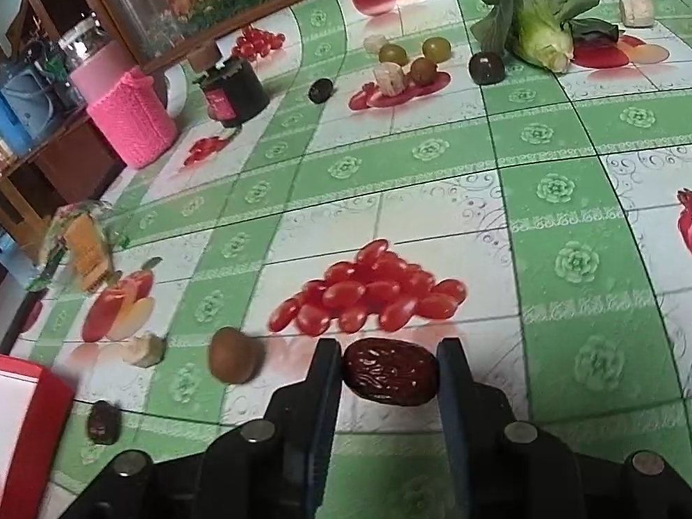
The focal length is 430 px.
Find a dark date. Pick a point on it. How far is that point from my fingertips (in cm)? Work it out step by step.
Where the fingertips would meet: at (389, 363), depth: about 12.9 cm
Dark date: at (388, 371), depth: about 11.3 cm
Ahead = object depth - fingertip depth = 11.3 - 12.9 = -1.6 cm
Right of the fingertips: about 0.0 cm
Down from the fingertips: about -0.2 cm
Straight-line distance = sqrt(ahead^2 + right^2 + down^2) = sqrt((-1.6)^2 + 0.0^2 + (-0.2)^2) = 1.6 cm
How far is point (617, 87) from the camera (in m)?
0.25
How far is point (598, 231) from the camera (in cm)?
17.9
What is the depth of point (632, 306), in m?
0.15
